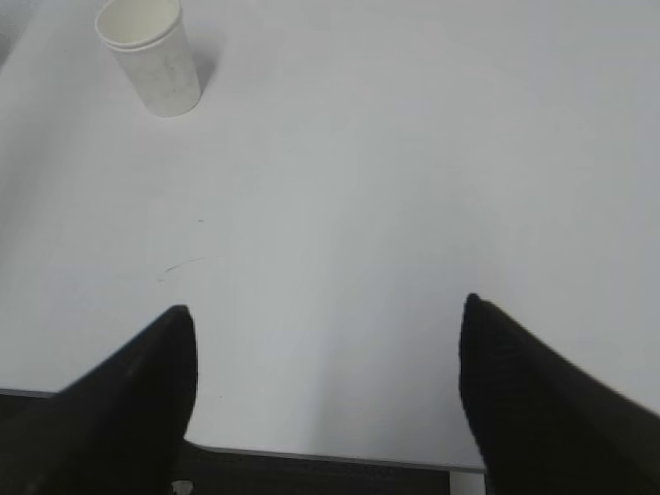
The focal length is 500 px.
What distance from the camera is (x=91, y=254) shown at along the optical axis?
0.39m

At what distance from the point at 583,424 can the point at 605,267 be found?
1.100 feet

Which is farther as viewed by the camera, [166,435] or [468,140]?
[468,140]

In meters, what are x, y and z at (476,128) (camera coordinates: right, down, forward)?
(0.127, -0.089, 0.448)

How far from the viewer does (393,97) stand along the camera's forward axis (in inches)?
18.67

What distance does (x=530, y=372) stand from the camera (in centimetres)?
8.6

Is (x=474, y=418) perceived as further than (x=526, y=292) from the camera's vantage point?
No

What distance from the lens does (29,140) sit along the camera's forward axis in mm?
464

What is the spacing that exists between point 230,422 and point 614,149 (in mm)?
369

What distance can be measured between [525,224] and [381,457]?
0.20 metres

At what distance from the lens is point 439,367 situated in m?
0.33

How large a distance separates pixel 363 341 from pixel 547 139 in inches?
9.51

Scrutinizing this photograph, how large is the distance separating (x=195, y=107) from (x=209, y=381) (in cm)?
26.4

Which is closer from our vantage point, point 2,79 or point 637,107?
point 637,107

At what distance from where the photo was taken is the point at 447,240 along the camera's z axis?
385 mm

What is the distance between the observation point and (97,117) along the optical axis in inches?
18.81

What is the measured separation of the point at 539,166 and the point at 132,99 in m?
0.38

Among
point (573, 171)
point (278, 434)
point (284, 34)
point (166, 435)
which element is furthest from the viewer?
point (284, 34)

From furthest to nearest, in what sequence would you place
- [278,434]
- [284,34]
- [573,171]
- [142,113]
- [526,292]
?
[284,34] > [142,113] > [573,171] > [526,292] > [278,434]

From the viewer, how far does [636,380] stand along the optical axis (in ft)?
1.06

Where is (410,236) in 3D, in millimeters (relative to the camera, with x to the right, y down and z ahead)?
(60, 6, 389)

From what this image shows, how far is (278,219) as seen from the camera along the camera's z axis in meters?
0.40

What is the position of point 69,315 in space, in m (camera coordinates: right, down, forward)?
(-0.188, 0.062, 0.365)
